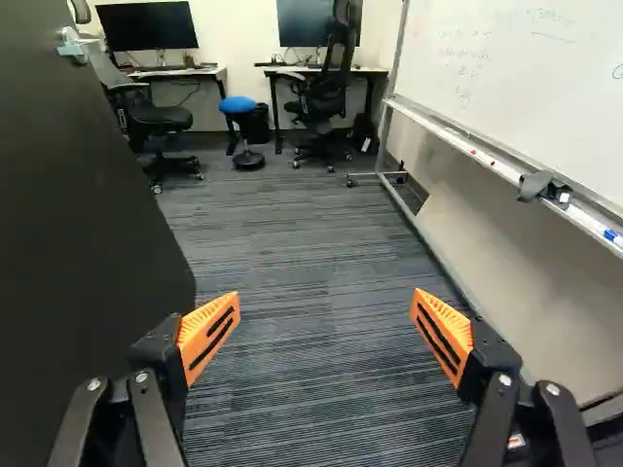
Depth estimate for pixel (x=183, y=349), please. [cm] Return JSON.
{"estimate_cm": 12.0}
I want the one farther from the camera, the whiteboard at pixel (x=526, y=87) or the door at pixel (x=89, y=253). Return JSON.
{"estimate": "whiteboard"}
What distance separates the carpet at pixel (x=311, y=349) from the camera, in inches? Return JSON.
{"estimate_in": 38.4}
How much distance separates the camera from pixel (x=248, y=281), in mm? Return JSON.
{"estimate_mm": 1246}
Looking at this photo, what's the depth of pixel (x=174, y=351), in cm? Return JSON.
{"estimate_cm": 11.5}
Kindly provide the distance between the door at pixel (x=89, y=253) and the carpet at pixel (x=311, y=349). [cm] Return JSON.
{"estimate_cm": 80.1}
